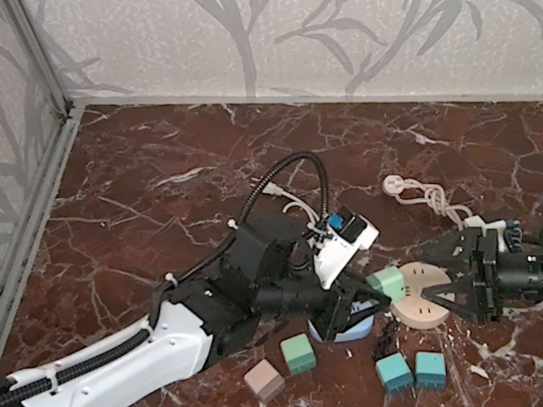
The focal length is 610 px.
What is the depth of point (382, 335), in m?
0.919
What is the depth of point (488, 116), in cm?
122.7
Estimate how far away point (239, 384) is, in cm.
87.6
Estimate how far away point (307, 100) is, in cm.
124.4
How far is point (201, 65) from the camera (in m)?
1.220
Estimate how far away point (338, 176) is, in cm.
112.8
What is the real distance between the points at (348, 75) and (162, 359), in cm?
80.3
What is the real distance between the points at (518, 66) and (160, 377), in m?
0.953
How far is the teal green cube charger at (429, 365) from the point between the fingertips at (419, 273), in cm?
18.0
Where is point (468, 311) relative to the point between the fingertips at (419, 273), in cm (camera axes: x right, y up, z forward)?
5.6, -4.0, -2.9
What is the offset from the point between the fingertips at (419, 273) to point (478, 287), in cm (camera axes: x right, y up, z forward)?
6.2, -0.5, -5.4
